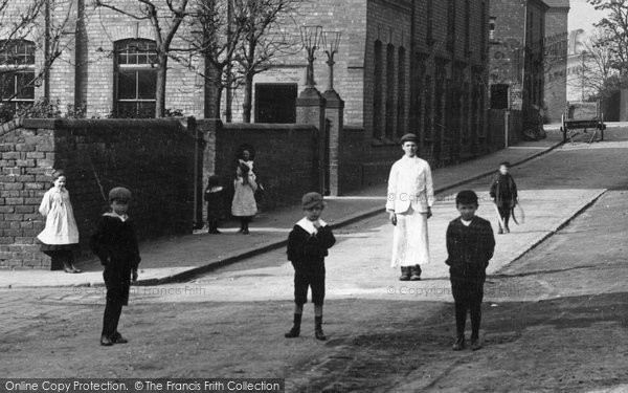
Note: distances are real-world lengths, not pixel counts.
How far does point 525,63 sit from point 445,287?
5089cm

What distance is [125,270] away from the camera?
1076 centimetres

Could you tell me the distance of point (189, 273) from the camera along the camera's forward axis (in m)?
16.3

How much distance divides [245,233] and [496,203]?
15.2ft

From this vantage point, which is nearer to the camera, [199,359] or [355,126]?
[199,359]

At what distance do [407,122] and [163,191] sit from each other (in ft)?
59.0

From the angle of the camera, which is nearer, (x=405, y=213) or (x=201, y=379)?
(x=201, y=379)

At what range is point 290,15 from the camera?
3272 cm

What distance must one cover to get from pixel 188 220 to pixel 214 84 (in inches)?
341

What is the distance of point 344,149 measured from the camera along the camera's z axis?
31328mm

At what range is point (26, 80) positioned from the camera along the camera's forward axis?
108 ft

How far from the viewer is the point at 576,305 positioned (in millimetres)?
12695

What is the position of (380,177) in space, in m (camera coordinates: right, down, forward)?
(1.96, -0.55, 35.03)

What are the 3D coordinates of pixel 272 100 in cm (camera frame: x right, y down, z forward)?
(-116, -271, 3350)

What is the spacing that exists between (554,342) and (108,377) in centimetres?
393

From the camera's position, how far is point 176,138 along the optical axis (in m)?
21.8

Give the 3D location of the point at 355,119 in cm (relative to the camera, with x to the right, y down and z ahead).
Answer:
(115, -213, 3319)

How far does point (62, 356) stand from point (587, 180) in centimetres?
2792

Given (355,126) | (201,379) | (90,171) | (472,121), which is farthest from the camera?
(472,121)

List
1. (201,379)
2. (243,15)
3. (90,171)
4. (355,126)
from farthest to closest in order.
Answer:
(355,126), (243,15), (90,171), (201,379)

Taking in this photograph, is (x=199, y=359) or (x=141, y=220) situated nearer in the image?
(x=199, y=359)

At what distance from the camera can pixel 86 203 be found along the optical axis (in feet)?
57.7

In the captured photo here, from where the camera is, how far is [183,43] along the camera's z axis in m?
32.9
